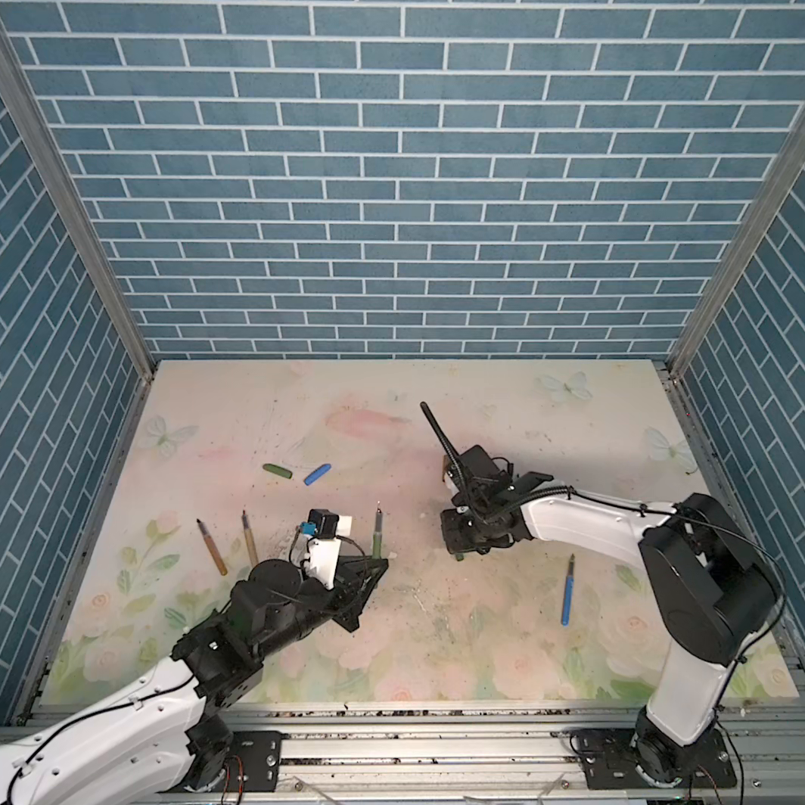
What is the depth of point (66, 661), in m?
0.841
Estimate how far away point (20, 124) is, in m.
0.844
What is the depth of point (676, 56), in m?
0.805
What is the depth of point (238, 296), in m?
1.129
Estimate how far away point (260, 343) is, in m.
1.236
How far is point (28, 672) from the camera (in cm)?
86.8
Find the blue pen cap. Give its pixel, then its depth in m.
(320, 471), 1.051 m
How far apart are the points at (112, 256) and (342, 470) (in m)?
0.598
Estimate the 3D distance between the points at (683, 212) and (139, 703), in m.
1.098
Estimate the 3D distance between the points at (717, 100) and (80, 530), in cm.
129.0
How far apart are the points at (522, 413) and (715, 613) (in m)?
0.701
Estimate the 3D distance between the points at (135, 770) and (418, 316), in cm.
89.3
